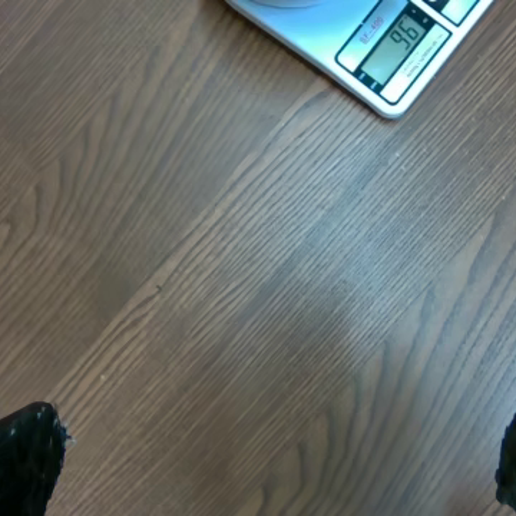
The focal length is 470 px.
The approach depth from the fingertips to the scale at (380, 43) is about 0.292 meters.
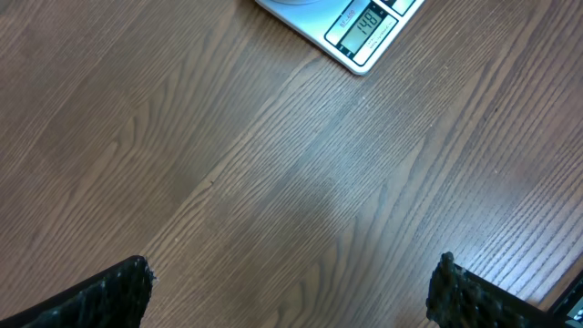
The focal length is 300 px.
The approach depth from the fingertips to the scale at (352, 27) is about 0.292 meters.
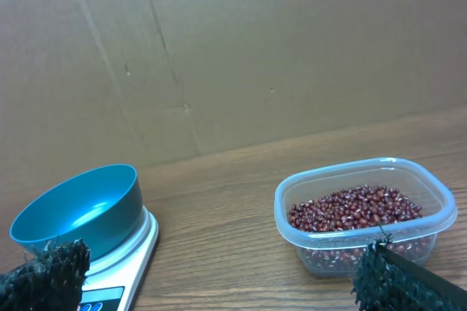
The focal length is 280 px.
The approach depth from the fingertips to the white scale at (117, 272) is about 0.181 meters.
